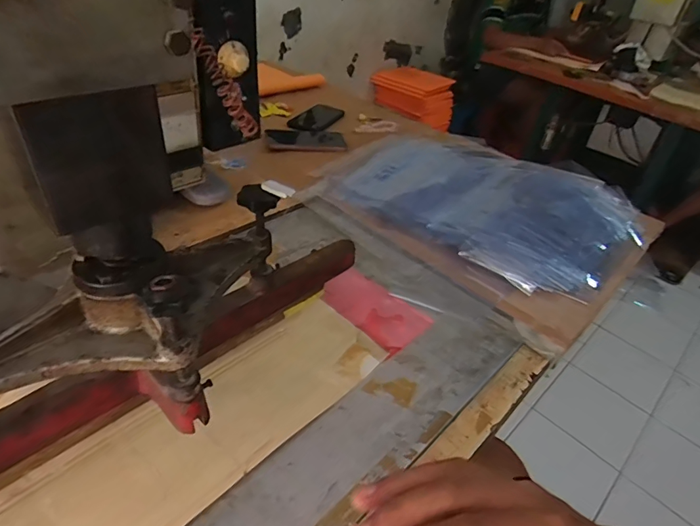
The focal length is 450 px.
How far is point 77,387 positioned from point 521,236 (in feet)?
1.89

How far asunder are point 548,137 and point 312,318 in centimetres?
250.5

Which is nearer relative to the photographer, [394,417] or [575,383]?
[394,417]

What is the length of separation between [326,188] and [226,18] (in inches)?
11.93

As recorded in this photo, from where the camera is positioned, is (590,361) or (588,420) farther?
(590,361)

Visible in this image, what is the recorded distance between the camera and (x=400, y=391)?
473mm

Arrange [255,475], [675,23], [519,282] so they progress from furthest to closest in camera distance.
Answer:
[675,23]
[519,282]
[255,475]

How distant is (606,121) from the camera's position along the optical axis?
2467mm

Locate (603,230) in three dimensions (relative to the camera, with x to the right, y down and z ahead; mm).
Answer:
(432, -55, 746)

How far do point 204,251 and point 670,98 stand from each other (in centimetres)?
239.5

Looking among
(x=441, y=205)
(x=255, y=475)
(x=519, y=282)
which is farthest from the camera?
(x=441, y=205)

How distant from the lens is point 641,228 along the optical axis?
79.5cm

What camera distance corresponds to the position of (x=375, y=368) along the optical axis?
0.49 meters

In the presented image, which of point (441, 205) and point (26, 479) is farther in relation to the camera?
point (441, 205)

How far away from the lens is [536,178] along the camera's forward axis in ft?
2.77

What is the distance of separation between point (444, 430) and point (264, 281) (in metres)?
0.23

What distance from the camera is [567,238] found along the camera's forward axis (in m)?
0.68

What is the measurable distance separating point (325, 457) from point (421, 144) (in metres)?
0.73

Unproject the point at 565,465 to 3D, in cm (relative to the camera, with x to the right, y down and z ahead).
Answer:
(71.9, 67.4, 148.8)

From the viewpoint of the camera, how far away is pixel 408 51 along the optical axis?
2.47 metres

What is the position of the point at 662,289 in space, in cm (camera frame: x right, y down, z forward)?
(157.8, 13.2, 221.7)

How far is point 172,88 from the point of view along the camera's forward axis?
553mm

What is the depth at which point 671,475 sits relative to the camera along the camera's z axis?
1.44 m
